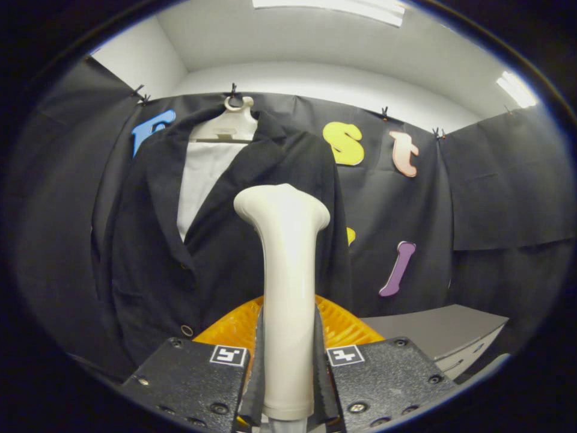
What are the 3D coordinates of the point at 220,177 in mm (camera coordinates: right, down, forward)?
(-95, -63, 255)

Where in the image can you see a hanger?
(229, 125)

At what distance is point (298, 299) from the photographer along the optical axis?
10.1 centimetres

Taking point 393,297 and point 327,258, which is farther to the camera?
point 393,297

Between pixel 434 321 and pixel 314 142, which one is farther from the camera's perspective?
pixel 434 321

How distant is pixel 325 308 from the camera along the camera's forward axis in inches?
4.32

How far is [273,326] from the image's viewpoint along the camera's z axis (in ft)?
0.294

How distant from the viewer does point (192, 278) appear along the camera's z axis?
0.225m

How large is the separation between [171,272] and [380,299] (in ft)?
2.672

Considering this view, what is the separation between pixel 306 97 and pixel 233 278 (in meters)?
0.973

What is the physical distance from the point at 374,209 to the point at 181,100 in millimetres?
1175

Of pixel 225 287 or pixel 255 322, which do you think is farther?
pixel 225 287

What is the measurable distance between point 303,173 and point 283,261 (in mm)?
211

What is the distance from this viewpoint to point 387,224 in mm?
732

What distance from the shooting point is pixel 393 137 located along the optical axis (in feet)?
2.583

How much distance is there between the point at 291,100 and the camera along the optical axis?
785 millimetres

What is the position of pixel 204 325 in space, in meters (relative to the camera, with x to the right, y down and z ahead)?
(-0.118, 0.173, 0.208)

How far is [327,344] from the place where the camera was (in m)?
0.071

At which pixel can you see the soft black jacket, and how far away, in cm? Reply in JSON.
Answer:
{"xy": [226, 252], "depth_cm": 24.3}
